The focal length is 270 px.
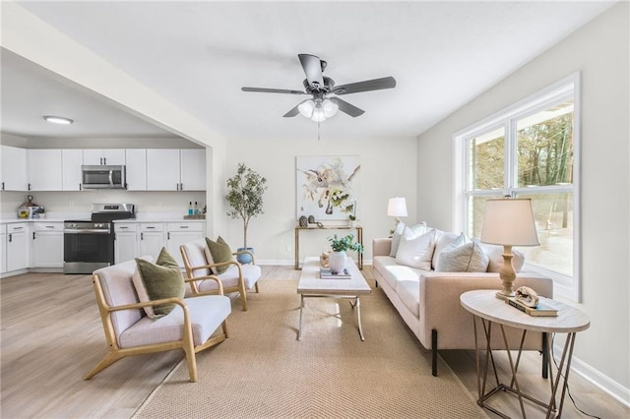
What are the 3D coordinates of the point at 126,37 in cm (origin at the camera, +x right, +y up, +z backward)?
(-143, 131, -208)

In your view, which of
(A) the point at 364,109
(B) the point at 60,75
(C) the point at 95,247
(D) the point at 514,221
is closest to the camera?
(D) the point at 514,221

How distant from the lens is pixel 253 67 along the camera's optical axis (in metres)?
2.51

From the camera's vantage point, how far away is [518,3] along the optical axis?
172 cm

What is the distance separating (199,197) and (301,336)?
385 centimetres

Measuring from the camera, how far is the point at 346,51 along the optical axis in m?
2.25

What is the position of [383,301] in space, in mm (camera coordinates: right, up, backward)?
(855, -1151, -3420)

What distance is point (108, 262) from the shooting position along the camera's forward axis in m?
4.71

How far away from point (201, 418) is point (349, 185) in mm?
4320

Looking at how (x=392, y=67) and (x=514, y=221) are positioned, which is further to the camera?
(x=392, y=67)

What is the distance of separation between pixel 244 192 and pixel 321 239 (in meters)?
1.71

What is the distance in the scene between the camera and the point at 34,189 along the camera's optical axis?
5.11 m

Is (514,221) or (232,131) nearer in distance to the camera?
(514,221)

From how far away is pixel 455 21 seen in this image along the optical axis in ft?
6.16

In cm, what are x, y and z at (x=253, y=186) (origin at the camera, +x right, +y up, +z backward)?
(-114, 43, -509)

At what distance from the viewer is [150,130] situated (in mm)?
4750

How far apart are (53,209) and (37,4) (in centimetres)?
517

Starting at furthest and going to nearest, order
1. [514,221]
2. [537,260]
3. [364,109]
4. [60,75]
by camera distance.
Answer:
[364,109], [537,260], [60,75], [514,221]

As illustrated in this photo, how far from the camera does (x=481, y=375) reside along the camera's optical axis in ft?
6.57

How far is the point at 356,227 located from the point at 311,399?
11.8ft

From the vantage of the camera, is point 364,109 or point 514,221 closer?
point 514,221

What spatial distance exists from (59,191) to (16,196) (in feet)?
2.38

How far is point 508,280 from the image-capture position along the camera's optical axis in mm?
1776
